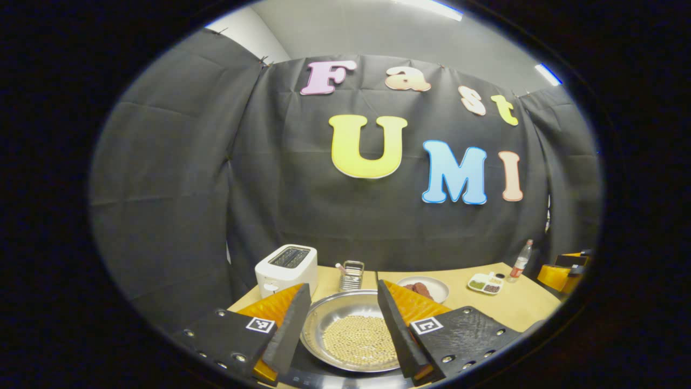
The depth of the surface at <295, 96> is 73.9 cm.
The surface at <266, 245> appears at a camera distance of 79.9 cm.
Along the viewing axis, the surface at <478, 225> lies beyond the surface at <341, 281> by 13.2 cm.
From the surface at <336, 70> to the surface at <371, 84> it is 24.8 cm.
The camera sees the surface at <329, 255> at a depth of 78.9 cm.
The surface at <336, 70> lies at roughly 72.5 cm from the camera.
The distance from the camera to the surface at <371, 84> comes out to 70.2 cm.
